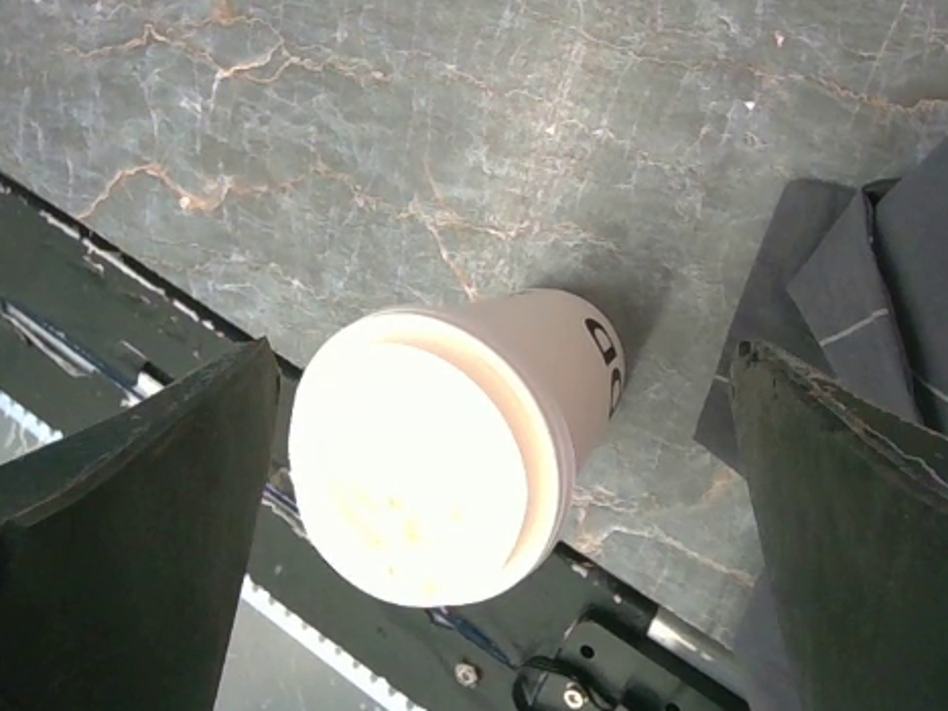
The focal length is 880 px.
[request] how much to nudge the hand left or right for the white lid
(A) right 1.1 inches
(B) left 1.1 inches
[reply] B
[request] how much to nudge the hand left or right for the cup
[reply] left 0.5 inches
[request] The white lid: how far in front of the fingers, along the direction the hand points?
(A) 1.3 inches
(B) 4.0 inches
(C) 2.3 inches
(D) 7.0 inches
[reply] A
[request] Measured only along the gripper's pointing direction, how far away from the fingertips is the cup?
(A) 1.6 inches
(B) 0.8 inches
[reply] A
